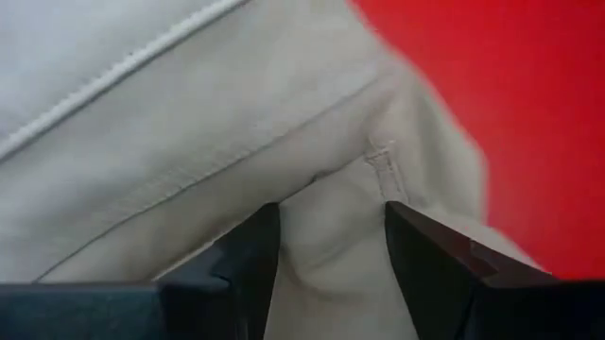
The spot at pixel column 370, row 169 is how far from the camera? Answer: approx. 11 cm
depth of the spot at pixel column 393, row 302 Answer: approx. 11 cm
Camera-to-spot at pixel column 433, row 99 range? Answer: approx. 13 cm
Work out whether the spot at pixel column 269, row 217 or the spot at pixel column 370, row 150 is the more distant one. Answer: the spot at pixel column 370, row 150
